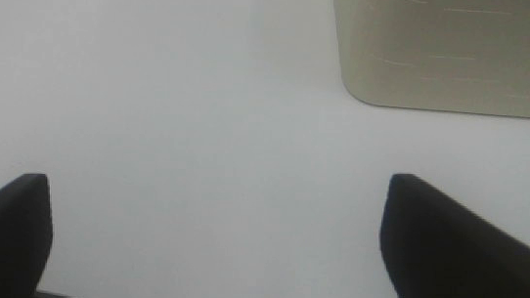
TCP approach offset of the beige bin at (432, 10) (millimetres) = 235
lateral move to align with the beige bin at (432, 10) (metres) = right: 0.155
